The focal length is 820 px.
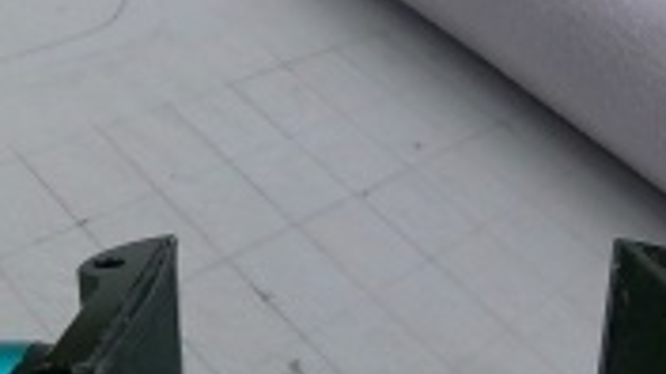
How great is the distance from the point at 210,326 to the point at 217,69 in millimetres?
86

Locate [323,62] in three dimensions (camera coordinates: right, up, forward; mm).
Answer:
(-3, 34, 233)

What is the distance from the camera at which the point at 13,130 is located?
0.602 ft

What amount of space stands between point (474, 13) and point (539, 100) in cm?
3.2

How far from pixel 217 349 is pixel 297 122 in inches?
2.94

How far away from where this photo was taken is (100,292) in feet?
0.277

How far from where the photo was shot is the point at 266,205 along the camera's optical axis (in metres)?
0.185

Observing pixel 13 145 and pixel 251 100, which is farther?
pixel 251 100

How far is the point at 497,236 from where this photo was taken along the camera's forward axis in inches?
7.69

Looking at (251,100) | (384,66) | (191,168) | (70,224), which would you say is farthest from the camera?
(384,66)

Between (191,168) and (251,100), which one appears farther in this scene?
(251,100)

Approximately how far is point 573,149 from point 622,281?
0.442 ft

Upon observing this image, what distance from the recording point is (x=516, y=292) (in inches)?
7.17

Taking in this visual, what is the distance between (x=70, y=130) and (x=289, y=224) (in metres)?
0.055

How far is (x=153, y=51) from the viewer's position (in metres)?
0.219

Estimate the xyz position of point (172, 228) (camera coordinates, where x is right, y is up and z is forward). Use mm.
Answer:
(-34, -9, 172)

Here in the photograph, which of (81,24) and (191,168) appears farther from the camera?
(81,24)

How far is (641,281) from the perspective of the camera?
0.312 ft

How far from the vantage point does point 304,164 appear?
19.8cm

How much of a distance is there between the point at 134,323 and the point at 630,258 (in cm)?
5.8

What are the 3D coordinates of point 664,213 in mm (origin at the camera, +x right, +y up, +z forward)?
(87, -7, 218)

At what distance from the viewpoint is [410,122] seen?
0.725ft

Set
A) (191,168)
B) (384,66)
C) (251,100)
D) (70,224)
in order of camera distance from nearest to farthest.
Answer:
(70,224)
(191,168)
(251,100)
(384,66)
